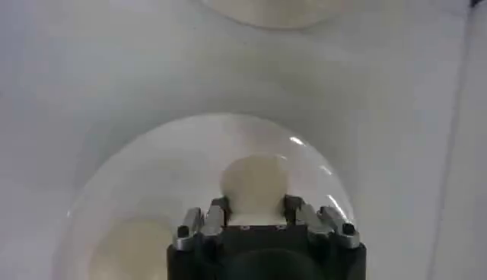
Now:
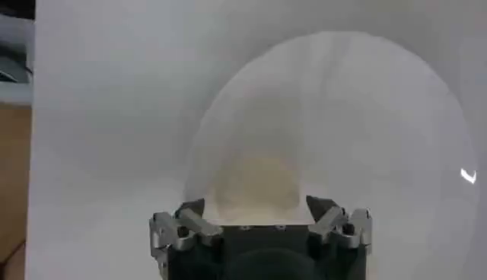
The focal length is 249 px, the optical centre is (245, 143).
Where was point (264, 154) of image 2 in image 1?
[152, 219]
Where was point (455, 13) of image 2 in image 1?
[352, 100]
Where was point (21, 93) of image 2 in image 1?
out of view
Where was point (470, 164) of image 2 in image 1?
hidden
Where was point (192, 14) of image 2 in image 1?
[95, 82]
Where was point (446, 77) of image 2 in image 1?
[341, 157]
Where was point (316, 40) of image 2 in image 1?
[210, 119]
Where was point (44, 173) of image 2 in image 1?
out of view
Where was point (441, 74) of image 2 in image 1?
[337, 153]
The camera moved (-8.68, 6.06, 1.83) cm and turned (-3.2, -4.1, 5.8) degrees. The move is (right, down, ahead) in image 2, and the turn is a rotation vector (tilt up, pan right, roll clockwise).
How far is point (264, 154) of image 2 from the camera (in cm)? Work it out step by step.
Same point in image 1: (152, 219)
Lens distortion: small
With the camera's turn undone = (152, 219) rotated by (3.2, 4.1, -5.8) degrees = (180, 210)
Disparity in x = 180 - 264 = -84 px
Pixels from centre = 180 - 245 = -65 px
Depth = (focal length * move right - pixels from centre * move ahead) / disparity = (249 * (-8.68) - (-65) * 1.83) / (-84) = (-2161.32 - (-118.95)) / (-84) = -2042.37 / (-84) = 24.3 cm
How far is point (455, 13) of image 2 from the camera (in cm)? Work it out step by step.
Same point in image 1: (352, 100)
Lens distortion: small
With the camera's turn undone = (352, 100) rotated by (3.2, 4.1, -5.8) degrees = (369, 72)
Disparity in x = 369 - 455 = -86 px
Pixels from centre = 369 - 245 = 124 px
Depth = (focal length * move right - pixels from centre * move ahead) / disparity = (249 * (-8.68) - 124 * 1.83) / (-86) = (-2161.32 - 226.92) / (-86) = -2388.24 / (-86) = 27.8 cm
